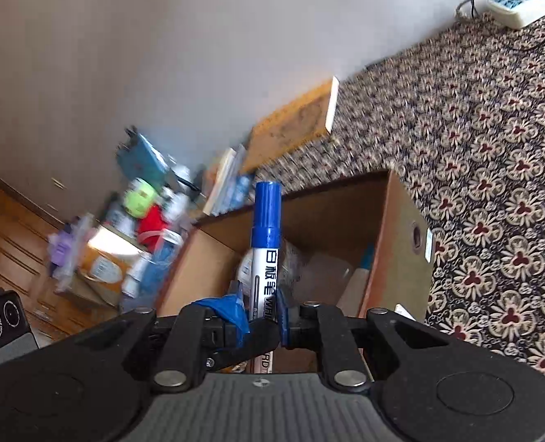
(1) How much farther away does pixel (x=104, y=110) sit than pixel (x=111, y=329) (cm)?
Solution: 79.2
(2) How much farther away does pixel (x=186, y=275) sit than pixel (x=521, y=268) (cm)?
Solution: 23.6
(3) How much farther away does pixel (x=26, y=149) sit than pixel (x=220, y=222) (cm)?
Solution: 81.6
